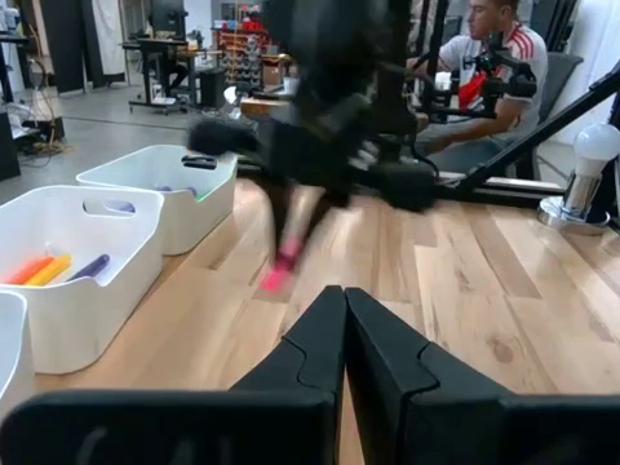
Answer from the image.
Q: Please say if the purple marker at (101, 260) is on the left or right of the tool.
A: From what I can see, left.
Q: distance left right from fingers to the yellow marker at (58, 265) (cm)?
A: Just about 27.6 cm to the left.
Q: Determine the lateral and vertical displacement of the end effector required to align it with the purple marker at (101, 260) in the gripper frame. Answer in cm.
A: The gripper should go 23.9 cm to the left and 12.2 cm down.
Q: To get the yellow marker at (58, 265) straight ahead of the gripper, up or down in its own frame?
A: Go down.
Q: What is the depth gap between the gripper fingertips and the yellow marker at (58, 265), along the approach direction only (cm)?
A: That'd be 29.8 cm.
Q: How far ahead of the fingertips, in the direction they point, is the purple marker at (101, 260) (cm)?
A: About 31.5 cm along the axis.
